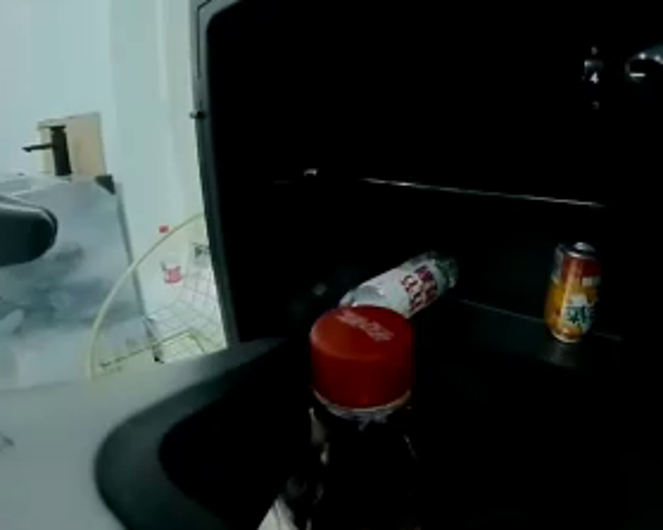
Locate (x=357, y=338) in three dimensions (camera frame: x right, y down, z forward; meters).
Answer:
(0.007, 0.021, 0.106)

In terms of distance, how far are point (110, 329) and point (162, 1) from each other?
1.10 m

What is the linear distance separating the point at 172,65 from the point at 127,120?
249 mm

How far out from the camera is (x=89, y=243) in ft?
3.18

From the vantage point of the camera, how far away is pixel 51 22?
100.6cm

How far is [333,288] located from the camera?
1.371ft

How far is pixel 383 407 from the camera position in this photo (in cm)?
10.3

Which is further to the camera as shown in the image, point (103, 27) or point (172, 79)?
point (172, 79)

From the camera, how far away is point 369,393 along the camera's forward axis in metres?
0.10

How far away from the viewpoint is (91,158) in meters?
1.07

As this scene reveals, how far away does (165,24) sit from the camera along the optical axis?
101.1 centimetres

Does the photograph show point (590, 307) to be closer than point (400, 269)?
Yes

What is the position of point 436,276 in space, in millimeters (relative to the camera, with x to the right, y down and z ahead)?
(133, 18, 457)

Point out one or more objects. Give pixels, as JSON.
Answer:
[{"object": "soda bottle", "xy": [355, 516]}]

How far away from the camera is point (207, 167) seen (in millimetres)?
294

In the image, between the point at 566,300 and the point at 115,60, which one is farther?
the point at 115,60

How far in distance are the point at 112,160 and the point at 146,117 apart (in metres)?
0.18

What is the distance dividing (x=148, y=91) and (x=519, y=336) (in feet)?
4.10
